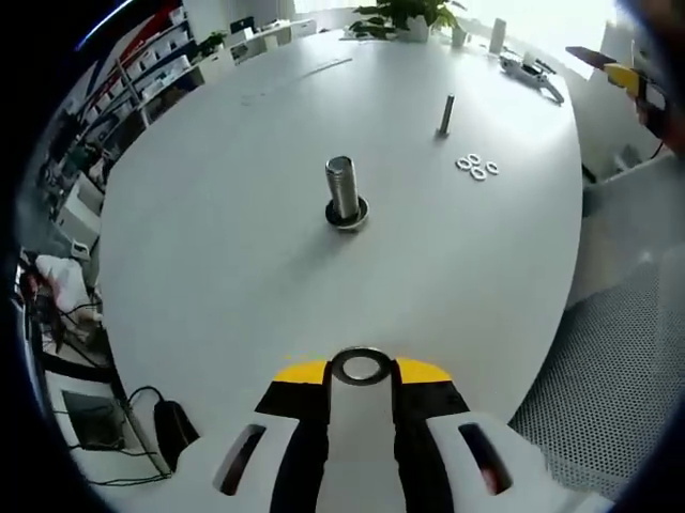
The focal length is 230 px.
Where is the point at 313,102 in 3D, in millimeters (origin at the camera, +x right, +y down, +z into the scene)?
(-77, -266, 307)

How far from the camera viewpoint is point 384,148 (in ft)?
0.801

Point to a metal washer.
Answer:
[361, 367]

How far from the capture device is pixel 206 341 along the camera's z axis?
164 mm

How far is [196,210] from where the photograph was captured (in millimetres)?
228

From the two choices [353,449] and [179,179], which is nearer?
[353,449]

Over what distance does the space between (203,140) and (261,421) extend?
0.448 metres

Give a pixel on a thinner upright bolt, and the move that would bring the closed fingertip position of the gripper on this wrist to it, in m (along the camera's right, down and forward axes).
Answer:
(445, 114), offset (0.110, -0.232, 0.100)

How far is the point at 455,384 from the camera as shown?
143mm

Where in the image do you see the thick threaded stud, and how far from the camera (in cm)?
[343, 190], 15.5 cm

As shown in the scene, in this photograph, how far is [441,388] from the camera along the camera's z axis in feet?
0.244

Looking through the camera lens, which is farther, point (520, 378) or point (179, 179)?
point (179, 179)

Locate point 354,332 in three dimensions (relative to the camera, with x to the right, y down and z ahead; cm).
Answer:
(-0.3, 5.5, 16.5)

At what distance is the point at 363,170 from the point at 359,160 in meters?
0.017

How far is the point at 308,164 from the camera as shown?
239 mm

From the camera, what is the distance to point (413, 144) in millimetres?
246

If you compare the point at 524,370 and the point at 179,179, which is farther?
the point at 179,179

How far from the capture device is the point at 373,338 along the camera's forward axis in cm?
16.3

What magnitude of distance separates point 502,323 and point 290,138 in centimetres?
32.4

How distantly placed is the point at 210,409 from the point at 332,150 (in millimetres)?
307
